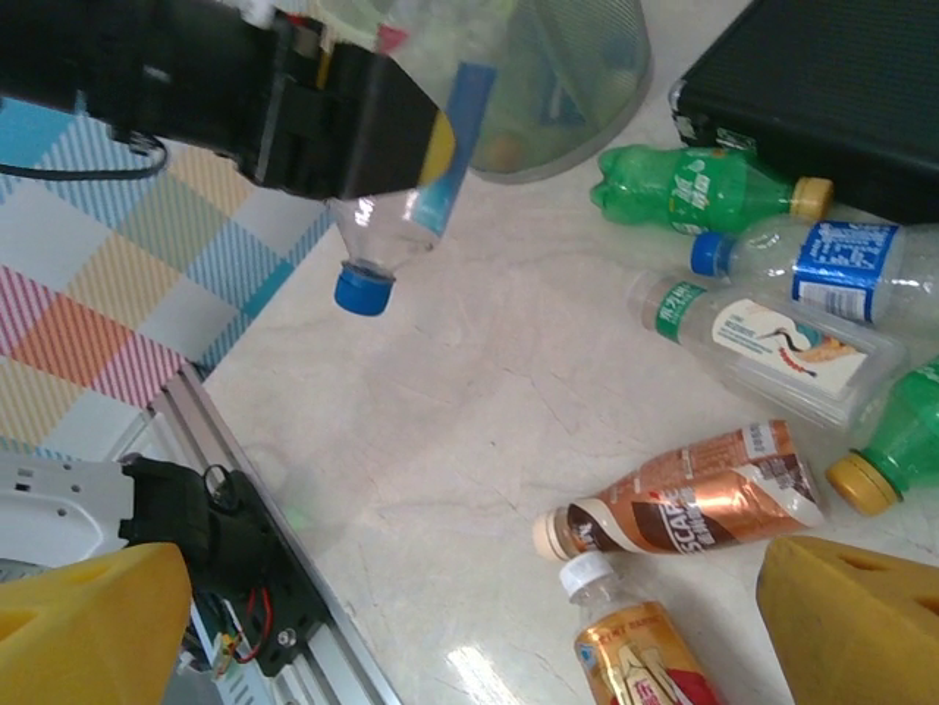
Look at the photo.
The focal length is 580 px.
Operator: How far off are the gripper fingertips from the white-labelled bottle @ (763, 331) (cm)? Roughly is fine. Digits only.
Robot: 29
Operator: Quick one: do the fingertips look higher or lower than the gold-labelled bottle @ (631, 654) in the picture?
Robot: higher
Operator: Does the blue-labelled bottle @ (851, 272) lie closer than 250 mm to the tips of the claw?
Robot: no
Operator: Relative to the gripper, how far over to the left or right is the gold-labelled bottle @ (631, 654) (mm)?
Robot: right by 82
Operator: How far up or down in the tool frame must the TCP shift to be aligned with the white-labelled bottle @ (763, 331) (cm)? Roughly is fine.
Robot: down by 6
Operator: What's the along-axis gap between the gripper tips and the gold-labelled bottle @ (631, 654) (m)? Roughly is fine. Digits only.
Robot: 0.12
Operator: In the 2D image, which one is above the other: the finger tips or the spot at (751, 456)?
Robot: the spot at (751, 456)
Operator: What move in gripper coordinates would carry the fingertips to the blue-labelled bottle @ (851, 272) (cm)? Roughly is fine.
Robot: right by 21, down by 3, forward by 24
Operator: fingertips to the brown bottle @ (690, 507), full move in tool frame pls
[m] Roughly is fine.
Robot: right by 0.12, down by 0.13, forward by 0.17
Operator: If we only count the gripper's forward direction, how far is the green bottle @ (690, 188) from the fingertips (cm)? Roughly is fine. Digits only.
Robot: 33
